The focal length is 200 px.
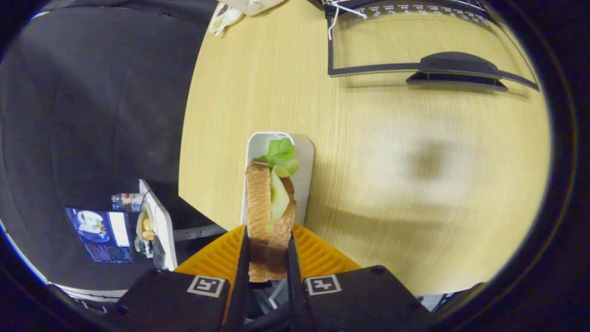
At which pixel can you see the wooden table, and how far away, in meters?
(388, 170), 0.173 meters

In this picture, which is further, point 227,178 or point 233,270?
point 227,178

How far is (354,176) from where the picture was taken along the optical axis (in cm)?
19.2

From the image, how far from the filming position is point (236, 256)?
9.5 centimetres

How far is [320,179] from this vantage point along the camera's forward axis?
213 millimetres

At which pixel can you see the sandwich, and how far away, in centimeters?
(269,213), 12.0 centimeters

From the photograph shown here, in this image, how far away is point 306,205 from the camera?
219 millimetres

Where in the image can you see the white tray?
[303,158]

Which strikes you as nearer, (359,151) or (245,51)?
(359,151)

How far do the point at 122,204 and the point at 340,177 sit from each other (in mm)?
925

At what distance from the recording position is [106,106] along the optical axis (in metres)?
0.505

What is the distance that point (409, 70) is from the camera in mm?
124

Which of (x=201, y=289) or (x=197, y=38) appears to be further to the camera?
(x=197, y=38)

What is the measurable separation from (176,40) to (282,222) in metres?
0.887

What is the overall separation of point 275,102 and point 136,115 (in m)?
0.807

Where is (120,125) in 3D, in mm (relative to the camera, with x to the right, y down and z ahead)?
(-789, -203, 605)

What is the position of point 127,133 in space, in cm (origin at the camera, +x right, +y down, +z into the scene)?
(-77.4, -16.6, 65.3)

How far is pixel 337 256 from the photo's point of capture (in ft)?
0.318

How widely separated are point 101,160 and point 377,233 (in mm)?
1093

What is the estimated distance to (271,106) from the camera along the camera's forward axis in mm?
259
